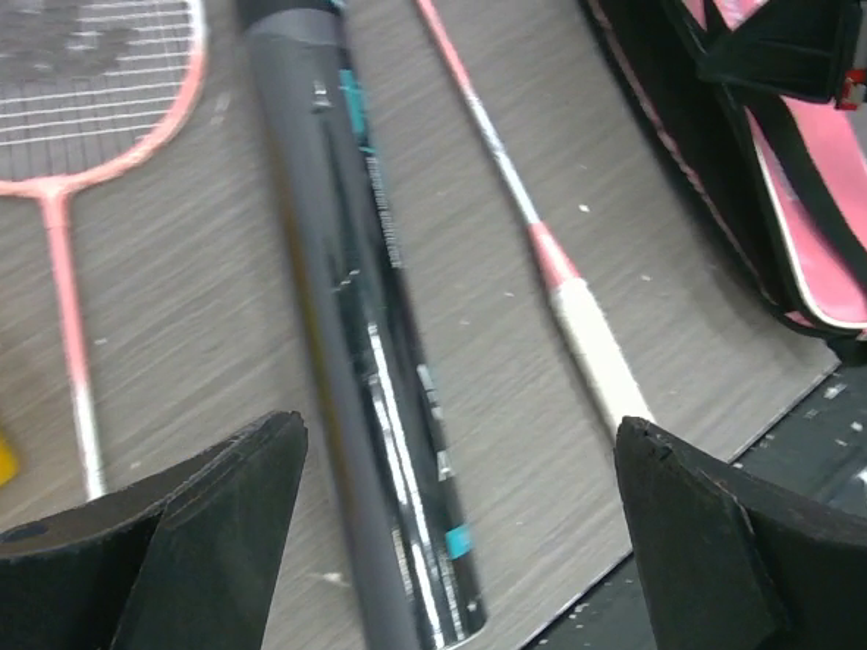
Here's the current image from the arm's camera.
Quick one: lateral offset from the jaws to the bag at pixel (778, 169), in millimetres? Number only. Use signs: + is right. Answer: 187
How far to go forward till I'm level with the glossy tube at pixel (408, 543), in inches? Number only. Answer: 1.0
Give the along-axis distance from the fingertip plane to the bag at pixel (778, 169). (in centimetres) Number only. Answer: 21.7
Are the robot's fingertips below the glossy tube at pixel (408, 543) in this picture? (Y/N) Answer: N
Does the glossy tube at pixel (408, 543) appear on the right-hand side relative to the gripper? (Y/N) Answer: N
